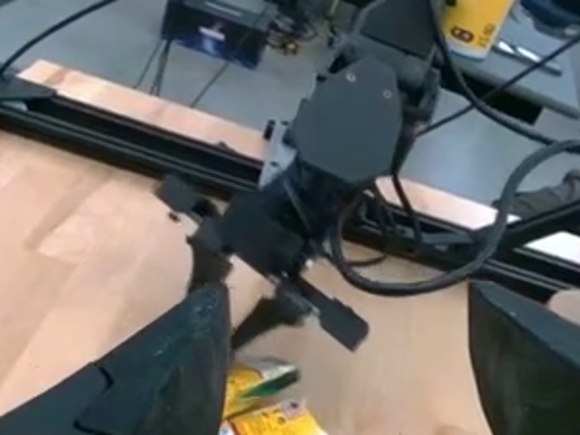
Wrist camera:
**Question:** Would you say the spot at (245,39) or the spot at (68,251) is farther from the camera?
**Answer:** The spot at (245,39)

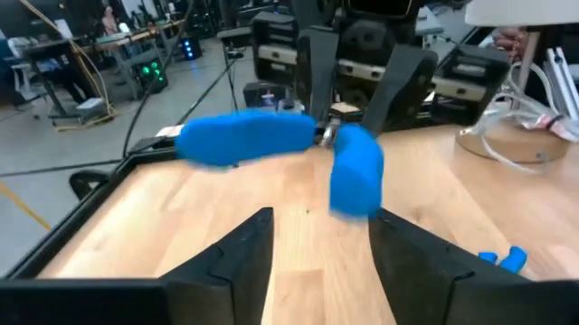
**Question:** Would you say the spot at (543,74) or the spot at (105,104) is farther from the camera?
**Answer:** The spot at (105,104)

